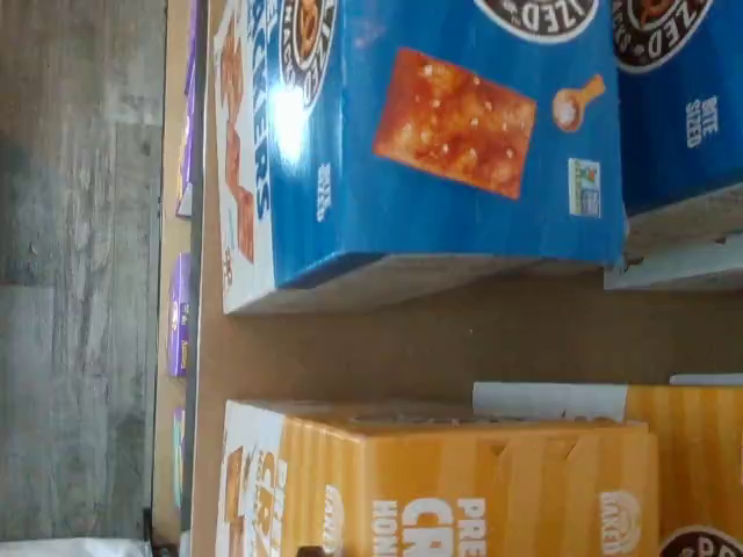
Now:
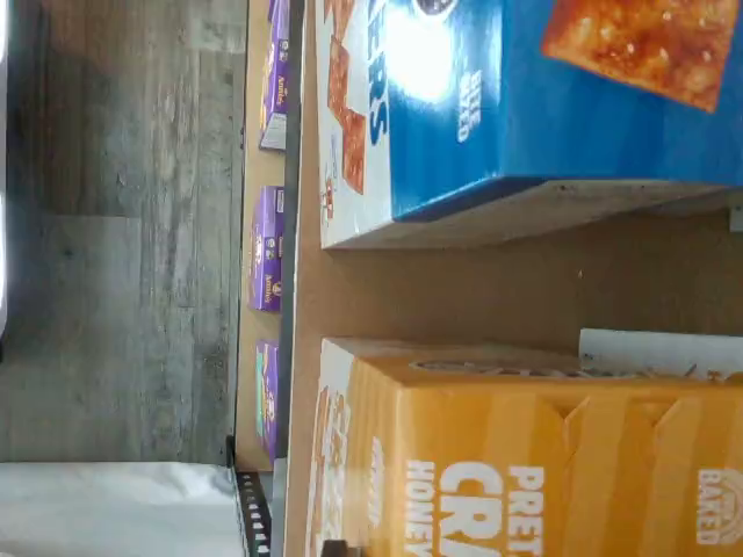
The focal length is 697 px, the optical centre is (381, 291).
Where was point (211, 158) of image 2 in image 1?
[128, 226]
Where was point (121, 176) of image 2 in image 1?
[33, 245]
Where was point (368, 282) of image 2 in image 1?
[271, 345]
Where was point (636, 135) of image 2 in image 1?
[454, 217]
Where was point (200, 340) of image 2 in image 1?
[115, 409]
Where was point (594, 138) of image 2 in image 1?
[420, 220]
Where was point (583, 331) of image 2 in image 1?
[475, 384]
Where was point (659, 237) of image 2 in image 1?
[541, 296]
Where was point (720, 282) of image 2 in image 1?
[597, 335]
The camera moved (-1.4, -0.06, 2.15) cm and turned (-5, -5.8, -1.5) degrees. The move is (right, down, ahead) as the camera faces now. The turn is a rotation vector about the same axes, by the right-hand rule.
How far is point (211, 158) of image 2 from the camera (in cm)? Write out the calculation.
In image 1: (128, 226)
Lens distortion: small
Without the rotation = (128, 226) rotated by (5, 5.8, 1.5) degrees = (205, 161)
Parallax in x = 205 - 211 = -6 px, too small to triangulate
Depth ≈ 102.6 cm
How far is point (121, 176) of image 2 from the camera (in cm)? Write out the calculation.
In image 1: (33, 245)
Lens distortion: small
Without the rotation = (33, 245) rotated by (5, 5.8, 1.5) degrees = (116, 179)
Parallax in x = 116 - 121 = -5 px, too small to triangulate
Depth ≈ 99.6 cm
